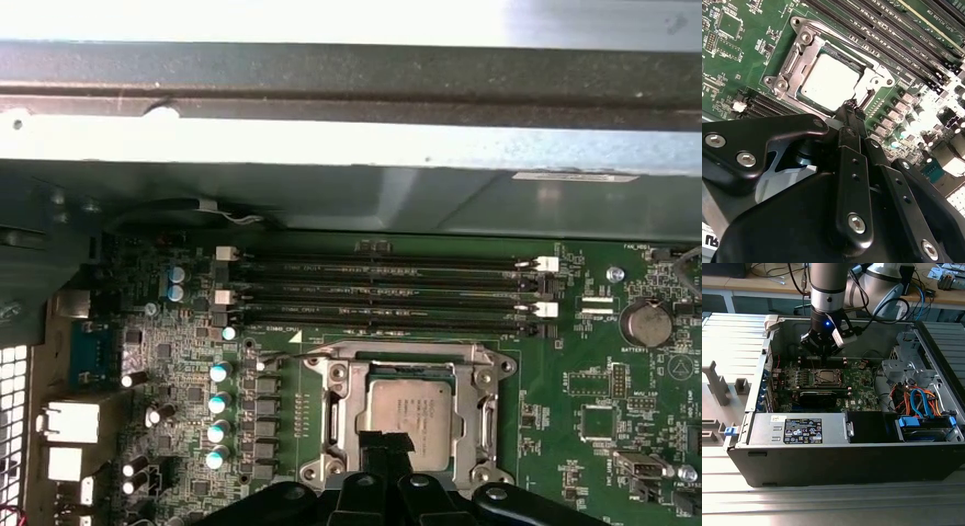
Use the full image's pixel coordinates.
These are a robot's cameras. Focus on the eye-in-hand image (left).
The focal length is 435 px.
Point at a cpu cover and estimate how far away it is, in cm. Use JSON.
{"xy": [330, 407], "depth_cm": 20.7}
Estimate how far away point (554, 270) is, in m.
0.193
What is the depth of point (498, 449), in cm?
20.8
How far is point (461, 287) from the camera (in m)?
0.210
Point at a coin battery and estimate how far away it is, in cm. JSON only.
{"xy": [646, 323], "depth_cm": 20.3}
